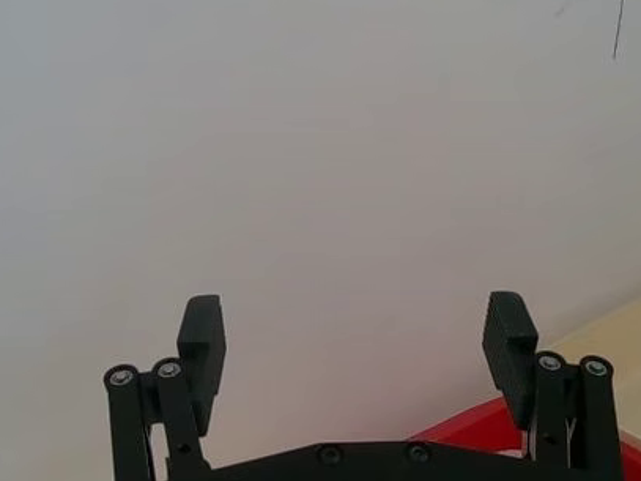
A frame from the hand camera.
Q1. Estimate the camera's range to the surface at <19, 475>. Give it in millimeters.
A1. approx. 360 mm

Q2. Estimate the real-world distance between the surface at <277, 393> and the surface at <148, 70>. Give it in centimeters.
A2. approx. 22.7 cm

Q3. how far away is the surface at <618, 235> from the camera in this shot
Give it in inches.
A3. approx. 23.7 in

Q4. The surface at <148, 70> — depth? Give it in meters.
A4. approx. 0.350 m

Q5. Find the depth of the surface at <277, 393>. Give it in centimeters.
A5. approx. 43.3 cm

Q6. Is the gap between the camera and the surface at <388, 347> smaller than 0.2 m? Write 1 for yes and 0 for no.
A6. 0

